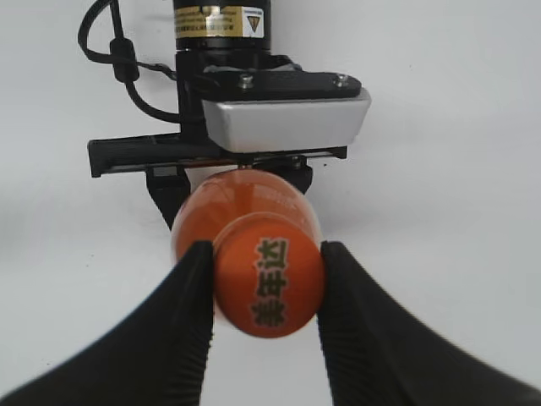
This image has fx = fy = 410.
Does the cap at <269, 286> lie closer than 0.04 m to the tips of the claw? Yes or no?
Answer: Yes
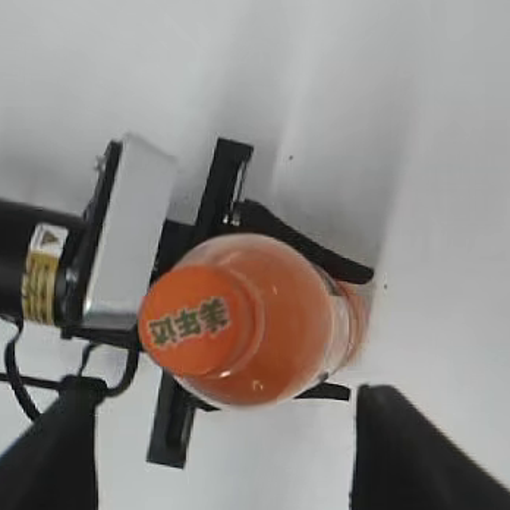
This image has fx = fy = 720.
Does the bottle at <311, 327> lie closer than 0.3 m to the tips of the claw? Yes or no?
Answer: Yes
